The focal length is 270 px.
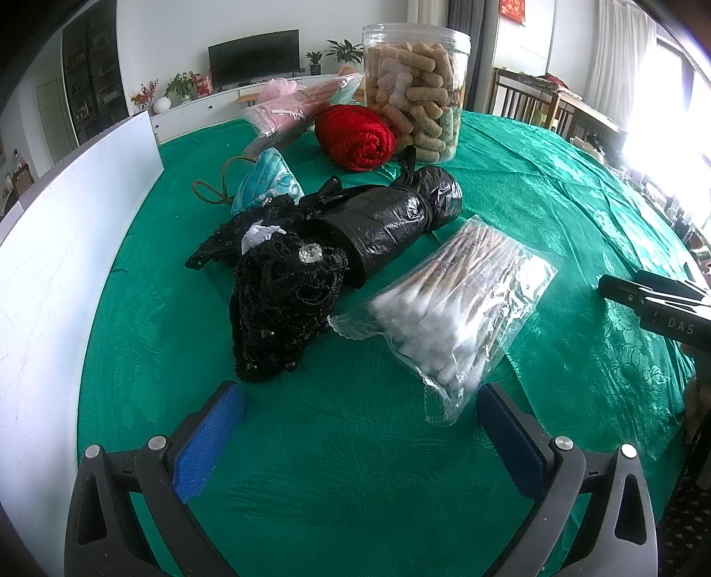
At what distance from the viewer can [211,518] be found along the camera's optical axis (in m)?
0.074

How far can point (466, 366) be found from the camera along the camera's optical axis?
0.101 metres

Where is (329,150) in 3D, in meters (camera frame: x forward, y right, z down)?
(0.218, -0.027, -0.140)

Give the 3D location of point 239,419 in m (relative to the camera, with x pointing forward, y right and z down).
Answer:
(0.100, -0.050, 0.048)

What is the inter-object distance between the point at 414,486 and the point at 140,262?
228 millimetres

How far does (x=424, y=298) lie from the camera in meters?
0.111

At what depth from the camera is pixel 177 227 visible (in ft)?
0.602

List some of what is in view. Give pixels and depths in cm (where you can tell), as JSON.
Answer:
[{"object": "teal patterned pouch", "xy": [267, 177], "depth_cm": 16.1}, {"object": "red yarn ball", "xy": [356, 132], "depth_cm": 19.9}, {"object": "black plastic bag roll", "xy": [391, 221], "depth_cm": 13.4}, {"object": "white board", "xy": [67, 230]}]

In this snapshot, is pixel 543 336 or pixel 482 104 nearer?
pixel 543 336

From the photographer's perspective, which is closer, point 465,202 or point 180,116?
point 465,202

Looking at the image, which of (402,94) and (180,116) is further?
(180,116)

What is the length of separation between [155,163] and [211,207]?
17.8 cm

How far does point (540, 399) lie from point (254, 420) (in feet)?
0.438

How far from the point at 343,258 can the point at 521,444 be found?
97mm

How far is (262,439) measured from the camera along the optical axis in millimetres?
98

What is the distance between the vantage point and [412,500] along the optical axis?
85 millimetres

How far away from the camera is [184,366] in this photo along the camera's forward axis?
0.114 meters

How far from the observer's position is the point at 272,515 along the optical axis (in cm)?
7.9
